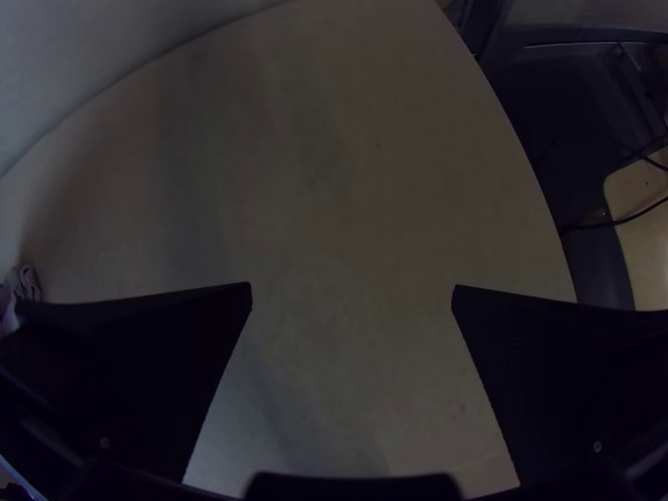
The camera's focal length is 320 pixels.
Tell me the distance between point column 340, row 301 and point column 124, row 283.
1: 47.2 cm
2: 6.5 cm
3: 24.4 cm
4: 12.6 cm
3
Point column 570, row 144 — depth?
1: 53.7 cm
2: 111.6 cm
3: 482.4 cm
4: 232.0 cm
2
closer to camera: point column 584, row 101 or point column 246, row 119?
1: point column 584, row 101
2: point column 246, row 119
2
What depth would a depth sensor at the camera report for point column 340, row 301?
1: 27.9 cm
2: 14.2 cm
1
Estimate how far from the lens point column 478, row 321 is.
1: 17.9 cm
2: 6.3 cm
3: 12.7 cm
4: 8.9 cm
4
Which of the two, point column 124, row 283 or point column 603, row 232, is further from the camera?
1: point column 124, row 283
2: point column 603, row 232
2
